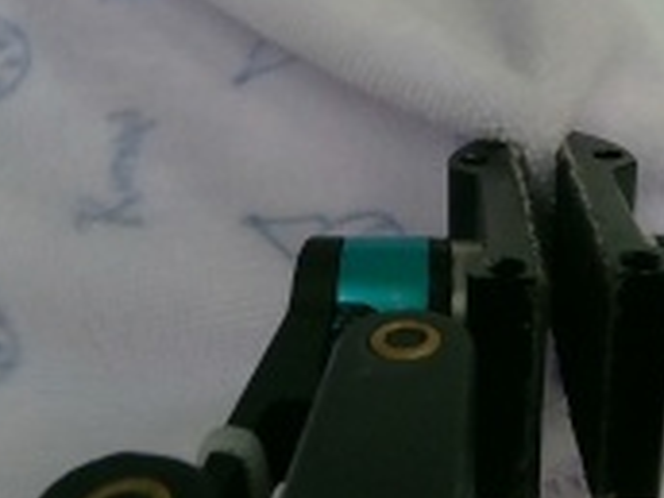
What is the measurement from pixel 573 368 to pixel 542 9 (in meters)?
0.071

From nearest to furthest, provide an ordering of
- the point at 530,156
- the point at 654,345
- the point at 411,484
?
the point at 411,484 → the point at 654,345 → the point at 530,156

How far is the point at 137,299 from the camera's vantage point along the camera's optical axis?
15.1 cm

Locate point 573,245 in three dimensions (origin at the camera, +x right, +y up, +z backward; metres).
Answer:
(0.029, 0.000, -0.097)

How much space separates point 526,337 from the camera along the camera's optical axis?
8.5 cm

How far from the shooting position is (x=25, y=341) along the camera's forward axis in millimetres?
157

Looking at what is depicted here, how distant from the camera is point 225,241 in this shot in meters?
0.150

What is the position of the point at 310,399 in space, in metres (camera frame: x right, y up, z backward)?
(-0.002, -0.013, -0.078)

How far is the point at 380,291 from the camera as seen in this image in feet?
0.295

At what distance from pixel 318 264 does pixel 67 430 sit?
0.068 metres

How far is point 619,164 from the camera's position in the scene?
4.13 inches

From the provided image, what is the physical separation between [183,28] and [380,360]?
104 mm

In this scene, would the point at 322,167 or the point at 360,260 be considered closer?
the point at 360,260

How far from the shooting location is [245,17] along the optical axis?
0.149 metres

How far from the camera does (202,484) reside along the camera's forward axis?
0.064m

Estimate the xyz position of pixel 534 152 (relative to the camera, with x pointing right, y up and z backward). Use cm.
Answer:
(3.3, 1.5, -13.1)

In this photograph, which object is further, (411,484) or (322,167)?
(322,167)

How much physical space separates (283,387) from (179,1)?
10.2 centimetres

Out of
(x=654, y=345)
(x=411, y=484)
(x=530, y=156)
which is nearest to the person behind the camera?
(x=411, y=484)

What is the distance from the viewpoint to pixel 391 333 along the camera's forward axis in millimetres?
76

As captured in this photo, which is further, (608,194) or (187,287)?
(187,287)

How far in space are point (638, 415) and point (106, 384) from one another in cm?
9.2

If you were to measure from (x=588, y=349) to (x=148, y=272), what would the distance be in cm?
8.7
